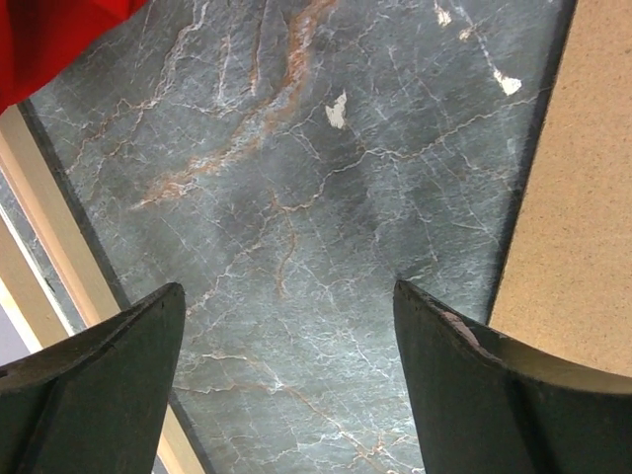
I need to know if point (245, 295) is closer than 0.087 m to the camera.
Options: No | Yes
No
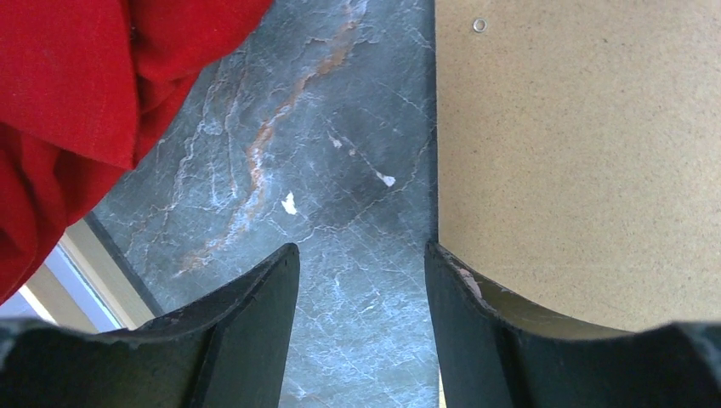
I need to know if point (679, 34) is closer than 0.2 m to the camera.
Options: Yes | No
Yes
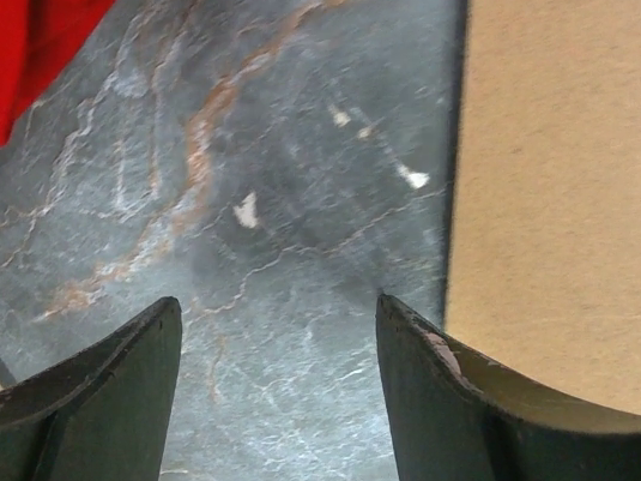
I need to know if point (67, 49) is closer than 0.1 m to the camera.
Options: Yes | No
No
